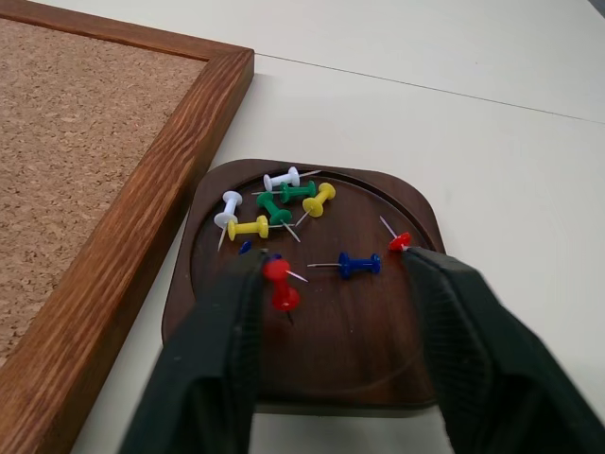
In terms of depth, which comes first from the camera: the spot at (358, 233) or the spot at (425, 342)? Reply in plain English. The nearer one is the spot at (425, 342).
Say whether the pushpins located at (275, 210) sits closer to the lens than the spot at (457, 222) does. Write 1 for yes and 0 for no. 1
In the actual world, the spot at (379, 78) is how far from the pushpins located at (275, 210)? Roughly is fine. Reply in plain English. Roughly 14 centimetres in a straight line.
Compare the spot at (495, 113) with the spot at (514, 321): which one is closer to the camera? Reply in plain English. The spot at (514, 321) sits closer.
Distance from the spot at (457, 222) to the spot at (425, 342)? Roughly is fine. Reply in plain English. 9 centimetres or so.
